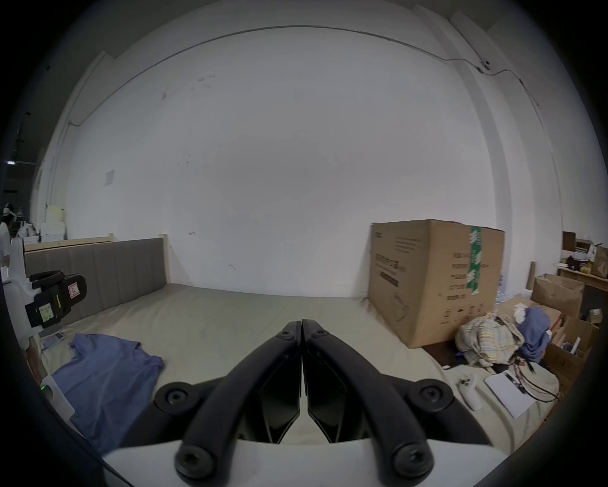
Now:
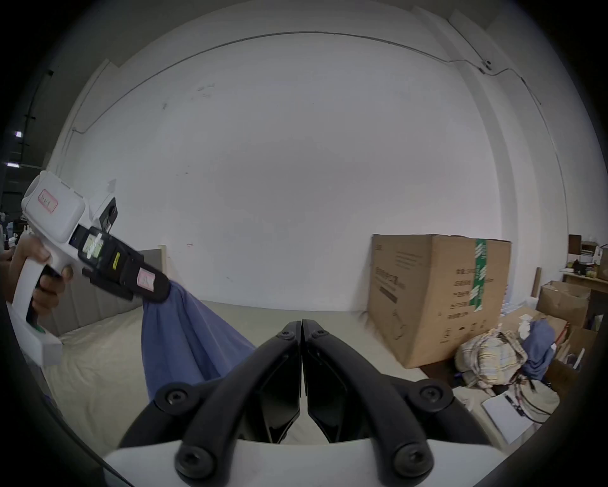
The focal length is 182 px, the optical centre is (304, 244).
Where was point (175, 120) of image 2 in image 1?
[177, 112]
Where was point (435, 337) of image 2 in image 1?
[436, 317]
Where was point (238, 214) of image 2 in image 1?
[241, 202]
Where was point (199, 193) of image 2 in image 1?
[202, 182]
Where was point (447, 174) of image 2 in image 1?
[445, 167]
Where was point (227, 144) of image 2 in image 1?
[230, 134]
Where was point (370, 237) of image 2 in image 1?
[369, 226]
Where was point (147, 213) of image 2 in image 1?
[148, 204]
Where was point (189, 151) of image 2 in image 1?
[191, 141]
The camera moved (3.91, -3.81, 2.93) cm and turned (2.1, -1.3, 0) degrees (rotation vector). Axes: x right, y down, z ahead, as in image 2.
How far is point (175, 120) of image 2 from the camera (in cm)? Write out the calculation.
Match in image 1: (177, 112)
Lens distortion: too large to triangulate
Estimated depth ≈ 115.0 cm
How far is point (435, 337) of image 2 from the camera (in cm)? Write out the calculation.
Match in image 1: (436, 317)
Lens distortion: too large to triangulate
Estimated depth ≈ 50.3 cm
